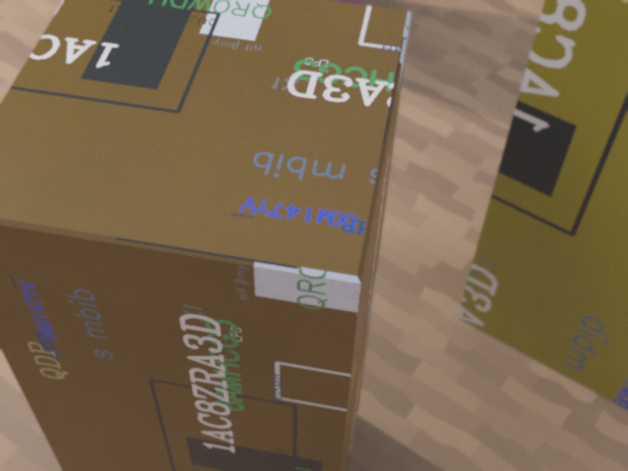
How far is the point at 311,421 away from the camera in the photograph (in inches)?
7.10

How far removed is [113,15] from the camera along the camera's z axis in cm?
18.0

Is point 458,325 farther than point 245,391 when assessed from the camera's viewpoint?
Yes

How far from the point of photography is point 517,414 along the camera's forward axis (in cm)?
33.3

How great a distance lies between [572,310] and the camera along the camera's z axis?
315 millimetres

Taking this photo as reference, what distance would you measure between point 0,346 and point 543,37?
16.7cm

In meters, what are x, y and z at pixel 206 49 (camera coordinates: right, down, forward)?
(-0.022, -0.038, 0.174)

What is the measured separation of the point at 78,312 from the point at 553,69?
157 millimetres

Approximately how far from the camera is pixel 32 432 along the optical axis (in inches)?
12.76

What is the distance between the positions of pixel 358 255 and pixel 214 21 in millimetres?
68

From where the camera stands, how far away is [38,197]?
14.8cm

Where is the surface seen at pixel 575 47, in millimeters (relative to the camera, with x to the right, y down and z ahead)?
(73, -53, 240)

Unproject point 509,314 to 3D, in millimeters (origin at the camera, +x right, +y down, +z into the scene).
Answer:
(77, 31, 338)

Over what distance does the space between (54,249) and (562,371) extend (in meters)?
0.248

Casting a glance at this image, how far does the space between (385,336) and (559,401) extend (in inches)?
2.90

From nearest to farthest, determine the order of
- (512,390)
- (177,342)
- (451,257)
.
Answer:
(177,342)
(512,390)
(451,257)

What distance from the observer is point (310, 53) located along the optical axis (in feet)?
0.571

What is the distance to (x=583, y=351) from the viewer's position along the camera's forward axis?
327mm

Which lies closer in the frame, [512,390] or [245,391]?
[245,391]

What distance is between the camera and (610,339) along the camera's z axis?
0.313 metres

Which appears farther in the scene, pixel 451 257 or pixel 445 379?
pixel 451 257

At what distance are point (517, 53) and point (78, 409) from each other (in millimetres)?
349

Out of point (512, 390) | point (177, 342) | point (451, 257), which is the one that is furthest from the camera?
point (451, 257)
